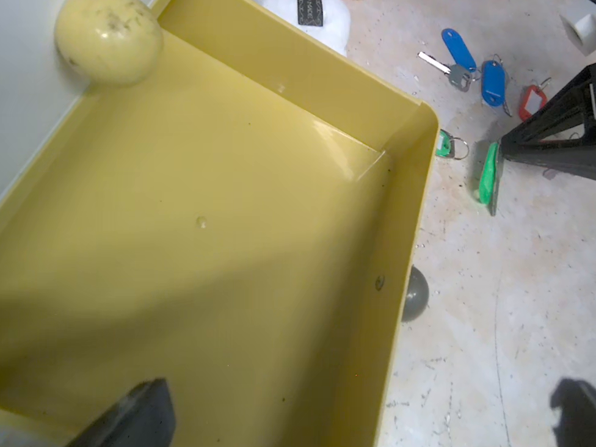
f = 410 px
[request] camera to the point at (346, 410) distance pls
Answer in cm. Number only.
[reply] 19.8
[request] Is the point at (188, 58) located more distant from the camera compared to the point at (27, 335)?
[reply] Yep
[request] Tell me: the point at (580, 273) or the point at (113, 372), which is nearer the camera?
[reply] point at (113, 372)
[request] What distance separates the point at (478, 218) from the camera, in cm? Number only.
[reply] 28.7
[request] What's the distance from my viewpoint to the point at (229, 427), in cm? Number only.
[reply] 20.5
